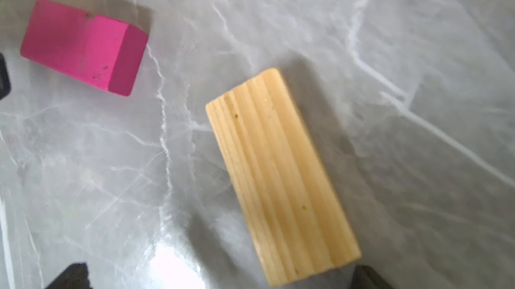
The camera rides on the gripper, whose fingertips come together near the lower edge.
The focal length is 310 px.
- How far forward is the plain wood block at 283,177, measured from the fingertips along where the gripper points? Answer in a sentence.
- The approach-axis offset between the TCP and the plain wood block at 283,177 is 0.7 in.
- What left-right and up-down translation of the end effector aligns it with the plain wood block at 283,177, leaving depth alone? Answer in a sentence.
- The end effector points straight at the plain wood block at 283,177 after shifting 0.8 in right and 1.0 in up.
